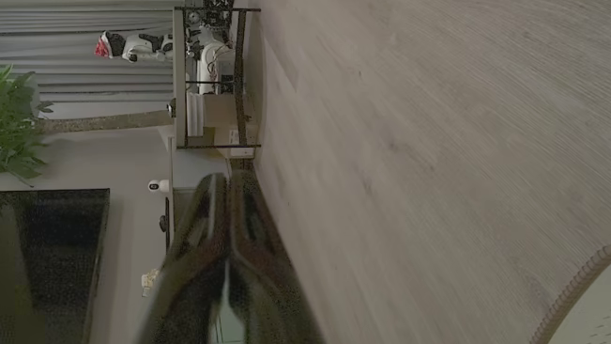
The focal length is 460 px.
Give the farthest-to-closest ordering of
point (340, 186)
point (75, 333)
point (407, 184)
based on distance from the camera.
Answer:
point (75, 333), point (340, 186), point (407, 184)

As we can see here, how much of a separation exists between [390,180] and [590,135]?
1.792 feet

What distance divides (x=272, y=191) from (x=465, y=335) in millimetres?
1566

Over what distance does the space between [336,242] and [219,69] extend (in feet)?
6.412

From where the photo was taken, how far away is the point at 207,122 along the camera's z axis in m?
2.540

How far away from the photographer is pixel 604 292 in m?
0.467

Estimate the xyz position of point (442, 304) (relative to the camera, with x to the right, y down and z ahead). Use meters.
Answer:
(0.251, 0.245, 0.984)

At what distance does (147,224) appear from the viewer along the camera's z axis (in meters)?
2.755

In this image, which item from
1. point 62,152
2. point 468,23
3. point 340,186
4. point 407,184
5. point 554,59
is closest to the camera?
point 554,59

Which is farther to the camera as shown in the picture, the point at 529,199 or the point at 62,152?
the point at 62,152

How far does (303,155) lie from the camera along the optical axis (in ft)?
6.065

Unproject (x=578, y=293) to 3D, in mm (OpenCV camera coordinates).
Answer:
(236, 104, 472)

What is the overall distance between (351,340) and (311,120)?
0.717m

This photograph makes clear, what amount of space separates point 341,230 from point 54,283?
170.8 centimetres

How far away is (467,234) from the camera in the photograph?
2.888 feet

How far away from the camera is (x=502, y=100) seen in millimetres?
763

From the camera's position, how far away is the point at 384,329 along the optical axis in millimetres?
1253

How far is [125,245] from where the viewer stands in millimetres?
2623

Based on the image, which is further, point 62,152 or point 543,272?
point 62,152

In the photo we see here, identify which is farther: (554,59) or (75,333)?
(75,333)

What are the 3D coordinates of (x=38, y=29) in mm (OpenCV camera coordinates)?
(-2242, -1184, 3558)

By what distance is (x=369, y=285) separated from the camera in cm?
132.6

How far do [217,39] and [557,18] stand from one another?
3193 mm
